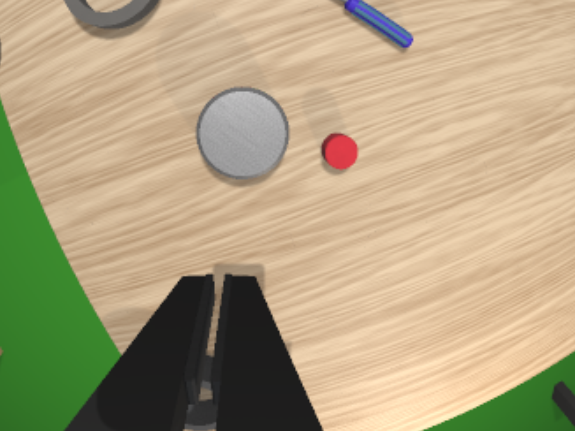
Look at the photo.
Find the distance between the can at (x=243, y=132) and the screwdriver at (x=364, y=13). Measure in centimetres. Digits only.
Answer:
16.5
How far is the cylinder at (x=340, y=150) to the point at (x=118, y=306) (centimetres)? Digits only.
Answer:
31.0
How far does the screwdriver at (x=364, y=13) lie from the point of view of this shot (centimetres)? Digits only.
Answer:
32.3
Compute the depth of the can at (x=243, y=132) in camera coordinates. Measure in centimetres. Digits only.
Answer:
33.1
